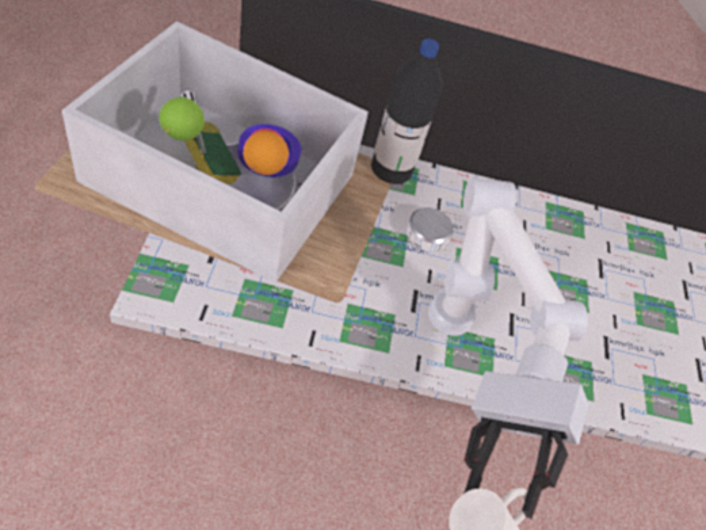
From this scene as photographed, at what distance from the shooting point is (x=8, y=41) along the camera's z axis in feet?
8.149

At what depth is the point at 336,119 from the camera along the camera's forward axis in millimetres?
1242

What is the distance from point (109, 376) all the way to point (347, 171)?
3.128 ft

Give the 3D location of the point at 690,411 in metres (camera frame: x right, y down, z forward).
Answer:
(0.586, 0.254, 1.169)

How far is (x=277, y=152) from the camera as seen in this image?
43.89 inches

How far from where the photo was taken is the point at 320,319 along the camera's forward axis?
3.784 ft

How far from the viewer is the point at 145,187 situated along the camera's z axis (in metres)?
1.145

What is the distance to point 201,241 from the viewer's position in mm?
1190

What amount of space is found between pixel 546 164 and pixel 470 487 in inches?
39.37

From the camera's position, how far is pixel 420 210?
50.45 inches

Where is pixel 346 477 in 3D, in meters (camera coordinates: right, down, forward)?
(-0.015, 0.542, 1.793)

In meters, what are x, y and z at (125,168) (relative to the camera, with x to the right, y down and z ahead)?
(-0.370, -0.158, 1.131)

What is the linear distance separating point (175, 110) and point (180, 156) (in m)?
0.185

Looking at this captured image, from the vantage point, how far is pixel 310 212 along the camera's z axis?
3.845 feet

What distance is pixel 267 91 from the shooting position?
127.0cm

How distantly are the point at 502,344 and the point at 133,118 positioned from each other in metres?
0.784

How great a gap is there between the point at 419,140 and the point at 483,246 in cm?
30.3
